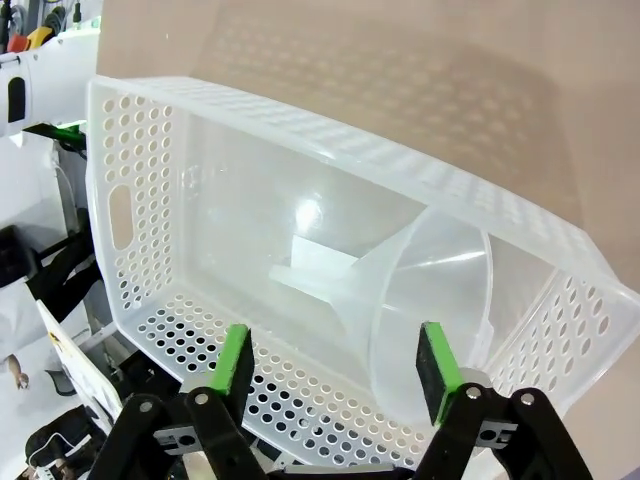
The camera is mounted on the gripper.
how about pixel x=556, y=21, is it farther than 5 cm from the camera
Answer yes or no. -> yes
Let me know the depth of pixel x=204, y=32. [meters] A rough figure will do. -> 0.20 m
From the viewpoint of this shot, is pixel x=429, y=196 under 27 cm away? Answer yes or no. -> yes
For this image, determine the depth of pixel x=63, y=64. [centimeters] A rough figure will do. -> 34 cm
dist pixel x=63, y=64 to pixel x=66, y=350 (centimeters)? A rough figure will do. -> 135 cm
